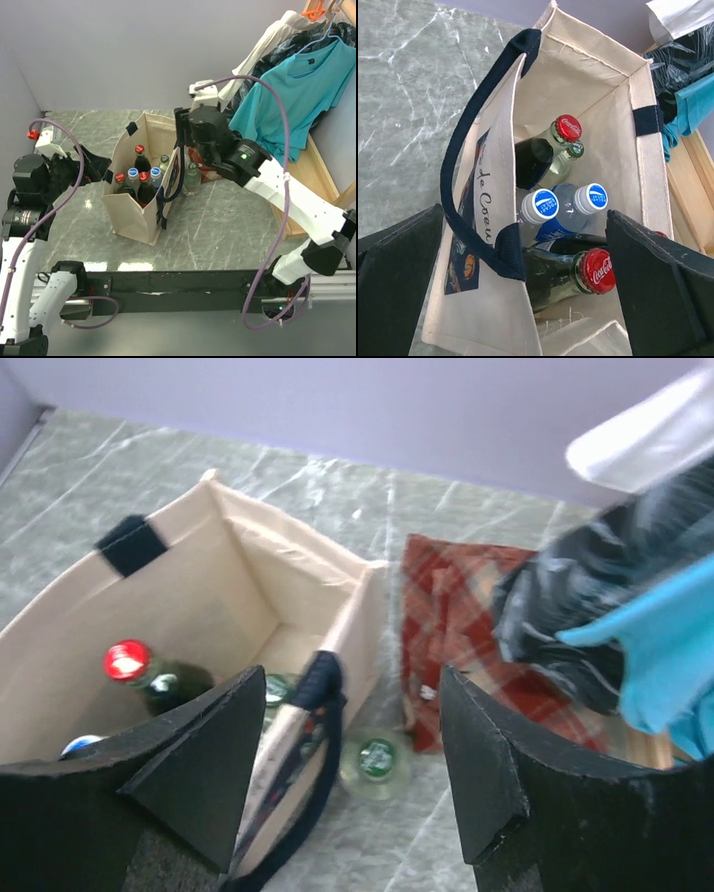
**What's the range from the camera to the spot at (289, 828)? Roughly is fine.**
~33 centimetres

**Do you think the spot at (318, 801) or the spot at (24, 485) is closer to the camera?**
the spot at (318, 801)

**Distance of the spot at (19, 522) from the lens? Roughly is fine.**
~59 centimetres

